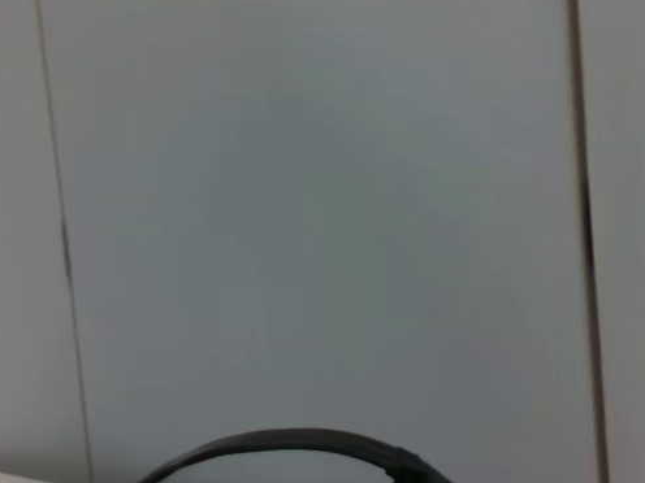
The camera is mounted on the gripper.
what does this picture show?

a plain pale grey panelled surface with a thin seam on each side, and a dark curved cable-like thing arching up at the bottom.

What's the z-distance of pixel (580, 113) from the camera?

~41.5 cm

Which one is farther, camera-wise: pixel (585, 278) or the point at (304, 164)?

the point at (304, 164)

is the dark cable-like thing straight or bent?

bent into an arch

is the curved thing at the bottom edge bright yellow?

no, it's black

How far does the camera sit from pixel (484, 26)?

~43.3 cm

